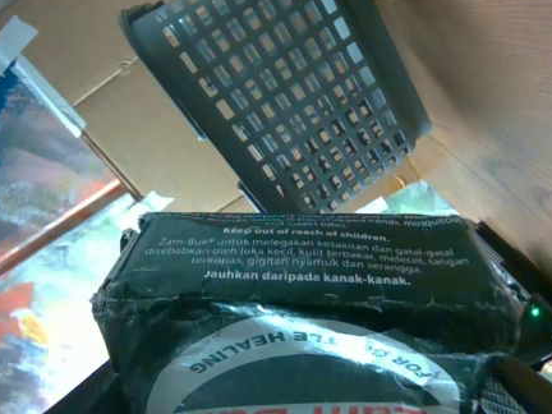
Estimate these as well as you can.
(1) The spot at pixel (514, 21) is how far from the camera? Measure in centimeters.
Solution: 25.8cm.
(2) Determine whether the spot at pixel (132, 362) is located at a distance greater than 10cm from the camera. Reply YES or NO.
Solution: NO
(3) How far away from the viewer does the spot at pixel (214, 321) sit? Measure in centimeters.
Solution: I'd estimate 6.2cm.
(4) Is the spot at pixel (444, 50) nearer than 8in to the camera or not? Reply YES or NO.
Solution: NO
